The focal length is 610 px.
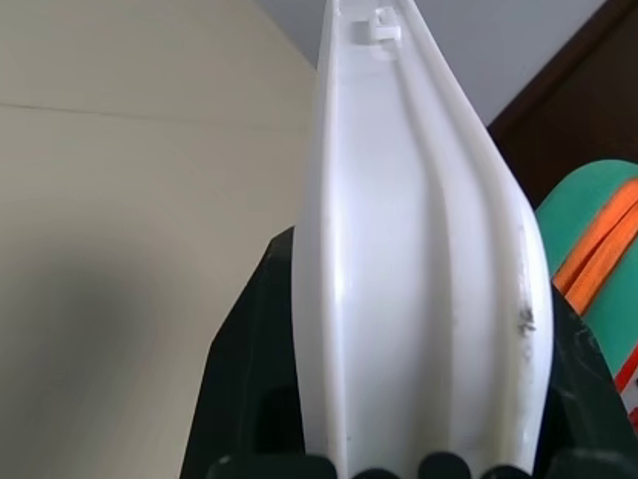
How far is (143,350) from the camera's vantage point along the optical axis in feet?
1.118

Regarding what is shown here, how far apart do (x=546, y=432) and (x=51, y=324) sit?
0.945ft

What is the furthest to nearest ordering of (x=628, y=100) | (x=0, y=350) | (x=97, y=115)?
1. (x=628, y=100)
2. (x=97, y=115)
3. (x=0, y=350)

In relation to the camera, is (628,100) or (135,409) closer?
(135,409)

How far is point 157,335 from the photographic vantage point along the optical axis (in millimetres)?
355

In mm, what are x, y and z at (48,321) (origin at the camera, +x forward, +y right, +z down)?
(312, -136, 41)

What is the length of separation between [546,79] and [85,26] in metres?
1.757

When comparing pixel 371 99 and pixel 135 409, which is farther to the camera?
pixel 135 409

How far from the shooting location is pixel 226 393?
0.081 meters

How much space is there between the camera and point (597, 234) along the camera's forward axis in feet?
0.919

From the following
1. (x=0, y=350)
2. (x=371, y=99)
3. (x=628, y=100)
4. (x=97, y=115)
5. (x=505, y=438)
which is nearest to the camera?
(x=505, y=438)

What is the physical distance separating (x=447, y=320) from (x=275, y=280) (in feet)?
0.100

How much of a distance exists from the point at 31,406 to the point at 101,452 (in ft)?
0.124

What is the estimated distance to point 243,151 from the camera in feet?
1.918

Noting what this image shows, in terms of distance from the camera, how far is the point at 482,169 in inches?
3.36

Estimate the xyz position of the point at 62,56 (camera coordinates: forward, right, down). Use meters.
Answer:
(0.477, -0.201, -0.144)

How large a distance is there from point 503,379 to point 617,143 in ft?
6.784

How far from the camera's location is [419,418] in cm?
7.5

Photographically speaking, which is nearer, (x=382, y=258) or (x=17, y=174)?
(x=382, y=258)

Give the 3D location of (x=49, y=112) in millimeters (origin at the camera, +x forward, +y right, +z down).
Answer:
(421, -185, -87)

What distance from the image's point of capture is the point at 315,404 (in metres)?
0.076

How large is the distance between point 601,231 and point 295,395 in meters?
0.244

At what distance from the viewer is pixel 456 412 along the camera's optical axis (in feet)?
0.243
